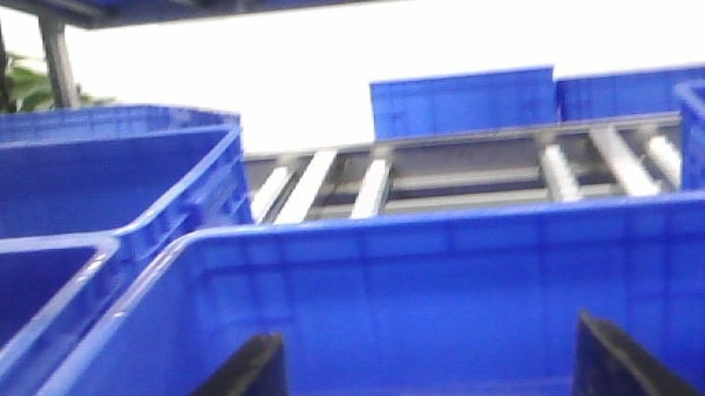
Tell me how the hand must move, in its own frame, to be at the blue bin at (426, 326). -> right 4 mm / down 225 mm / forward 378 mm
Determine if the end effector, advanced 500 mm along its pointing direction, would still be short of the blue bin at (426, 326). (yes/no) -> no
